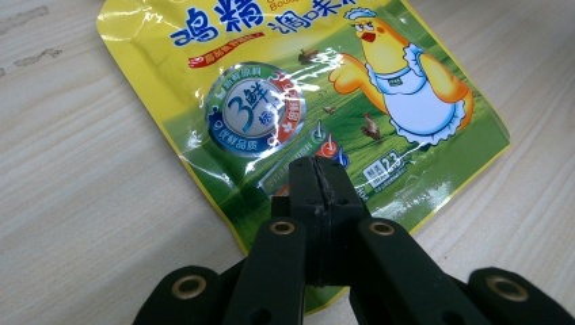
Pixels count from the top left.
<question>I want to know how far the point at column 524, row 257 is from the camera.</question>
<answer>The depth is 139 millimetres.</answer>
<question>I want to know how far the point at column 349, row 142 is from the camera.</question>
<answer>The depth is 122 millimetres.</answer>
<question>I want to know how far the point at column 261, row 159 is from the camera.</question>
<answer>The depth is 118 millimetres.</answer>
